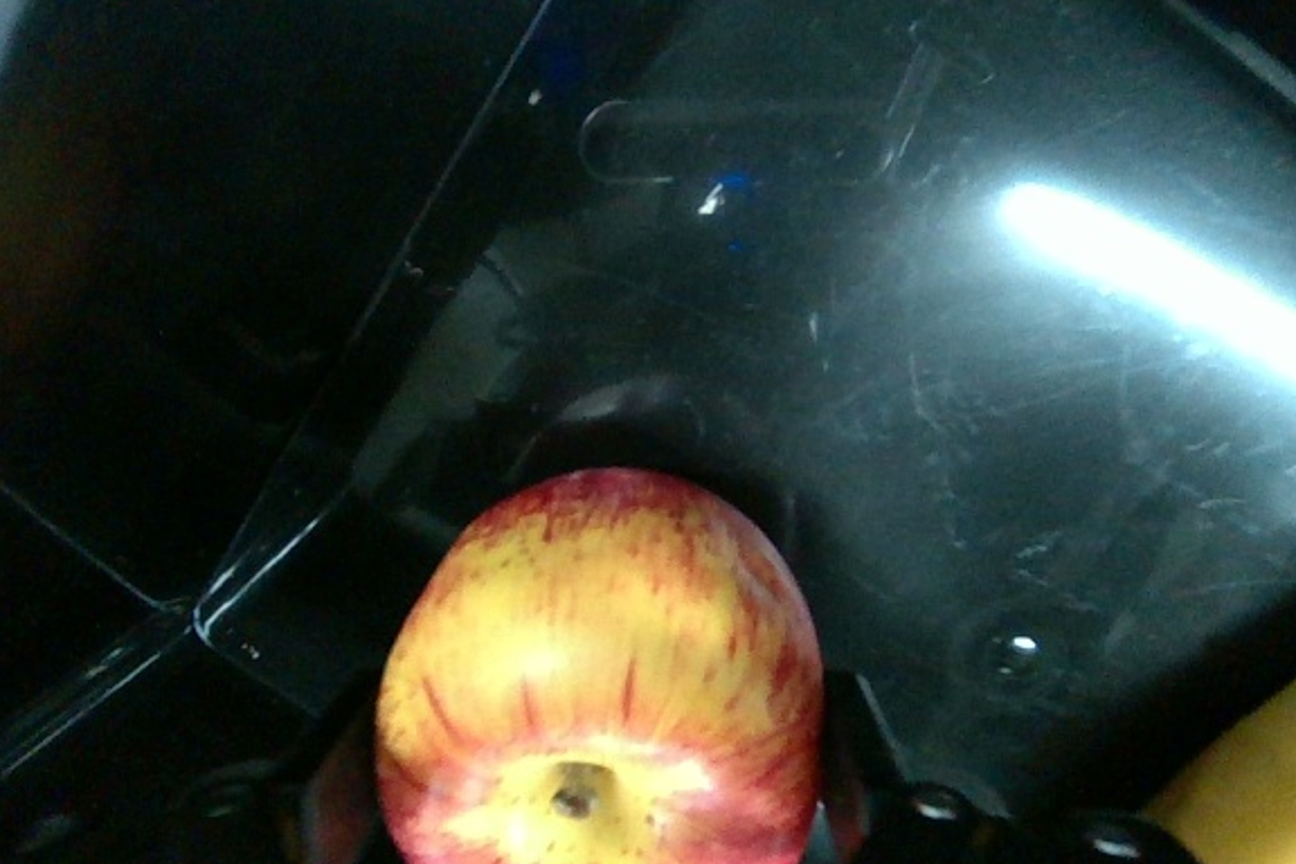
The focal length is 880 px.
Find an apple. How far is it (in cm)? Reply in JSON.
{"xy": [601, 687], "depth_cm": 11.5}
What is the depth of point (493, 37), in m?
0.147
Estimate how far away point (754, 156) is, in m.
0.159
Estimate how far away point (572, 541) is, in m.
0.128
